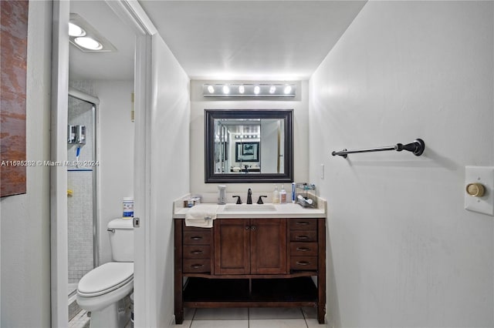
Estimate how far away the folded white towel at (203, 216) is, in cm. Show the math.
Edge pixels: (185, 216), (216, 216)
Real size ≈ 25.9 cm
Size in pixels = 216 − 185 = 31 px
Focal length ≈ 240 px
Distance from the camera = focal length × real size ÷ size in pixels = 240 × 25.9 ÷ 31 = 200.5 cm
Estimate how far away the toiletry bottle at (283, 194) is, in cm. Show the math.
Edge pixels: (283, 184), (283, 203)
Real size ≈ 19.7 cm
Size in pixels = 203 − 184 = 19 px
Distance from the camera = focal length × real size ÷ size in pixels = 240 × 19.7 ÷ 19 = 248.8 cm
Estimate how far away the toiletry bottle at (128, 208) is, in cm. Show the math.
Edge pixels: (128, 197), (128, 217)
Real size ≈ 19.1 cm
Size in pixels = 217 − 197 = 20 px
Distance from the camera = focal length × real size ÷ size in pixels = 240 × 19.1 ÷ 20 = 229.2 cm
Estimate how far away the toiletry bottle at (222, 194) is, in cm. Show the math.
Edge pixels: (221, 184), (221, 204)
Real size ≈ 21.1 cm
Size in pixels = 204 − 184 = 20 px
Distance from the camera = focal length × real size ÷ size in pixels = 240 × 21.1 ÷ 20 = 253.2 cm
